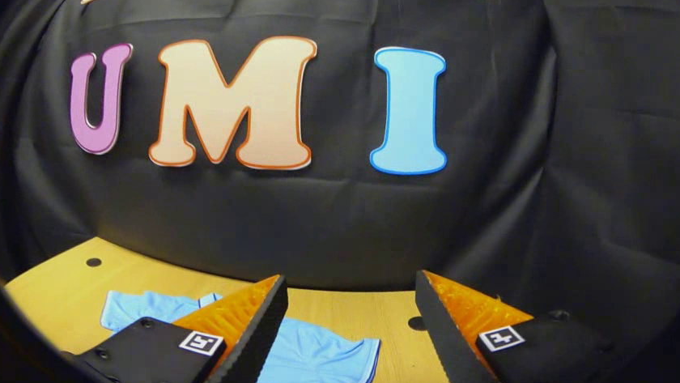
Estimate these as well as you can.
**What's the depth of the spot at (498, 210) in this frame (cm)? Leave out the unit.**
60.1

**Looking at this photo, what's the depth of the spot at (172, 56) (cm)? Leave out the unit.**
39.2

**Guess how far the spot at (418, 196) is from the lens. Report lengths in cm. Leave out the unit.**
53.8

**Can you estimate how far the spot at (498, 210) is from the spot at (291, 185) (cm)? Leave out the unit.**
53.0

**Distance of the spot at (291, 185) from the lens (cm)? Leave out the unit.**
50.1

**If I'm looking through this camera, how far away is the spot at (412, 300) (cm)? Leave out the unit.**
53.8

